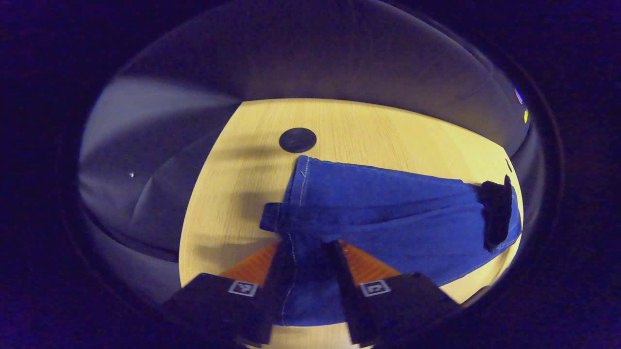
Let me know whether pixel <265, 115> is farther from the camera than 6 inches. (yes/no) yes
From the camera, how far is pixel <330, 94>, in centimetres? approx. 22.7 centimetres
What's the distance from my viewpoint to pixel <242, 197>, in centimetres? approx. 17.6 centimetres
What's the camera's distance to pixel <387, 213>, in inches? approx. 5.9 inches
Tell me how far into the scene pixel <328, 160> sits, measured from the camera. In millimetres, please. approx. 197 millimetres
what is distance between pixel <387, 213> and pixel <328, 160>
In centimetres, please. approx. 10.3 centimetres
